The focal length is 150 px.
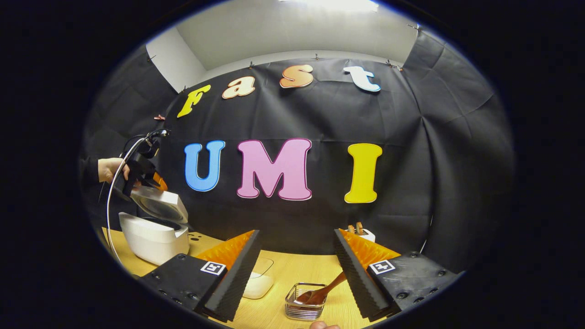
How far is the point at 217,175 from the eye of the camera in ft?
2.237

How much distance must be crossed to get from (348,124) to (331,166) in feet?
0.811

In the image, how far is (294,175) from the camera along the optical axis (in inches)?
25.50

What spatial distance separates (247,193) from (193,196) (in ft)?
1.240

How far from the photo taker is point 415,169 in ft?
1.730

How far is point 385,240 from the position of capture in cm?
53.8

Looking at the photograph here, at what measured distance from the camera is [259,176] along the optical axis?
66.8 centimetres

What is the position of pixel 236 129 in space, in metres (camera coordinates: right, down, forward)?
(-0.306, -0.240, 0.702)

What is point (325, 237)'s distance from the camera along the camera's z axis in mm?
631

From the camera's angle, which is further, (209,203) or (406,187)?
(209,203)

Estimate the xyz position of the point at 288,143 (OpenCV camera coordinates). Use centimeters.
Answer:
(-2.8, -13.2, 66.2)

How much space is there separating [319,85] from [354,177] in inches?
22.98

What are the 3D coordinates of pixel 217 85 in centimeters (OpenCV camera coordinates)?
(-54.3, -67.1, 75.4)

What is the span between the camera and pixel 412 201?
1.673ft

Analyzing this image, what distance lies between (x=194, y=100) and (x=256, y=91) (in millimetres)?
523

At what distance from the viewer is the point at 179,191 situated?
717 millimetres

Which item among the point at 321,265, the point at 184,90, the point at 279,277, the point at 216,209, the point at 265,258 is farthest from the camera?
the point at 184,90

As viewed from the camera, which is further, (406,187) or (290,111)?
(290,111)

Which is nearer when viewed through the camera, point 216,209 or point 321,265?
point 321,265

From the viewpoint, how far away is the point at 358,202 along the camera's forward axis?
23.60 inches

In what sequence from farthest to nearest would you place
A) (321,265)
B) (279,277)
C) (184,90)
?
(184,90)
(321,265)
(279,277)

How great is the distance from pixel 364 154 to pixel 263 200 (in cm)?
52.7

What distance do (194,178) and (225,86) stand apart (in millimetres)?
704
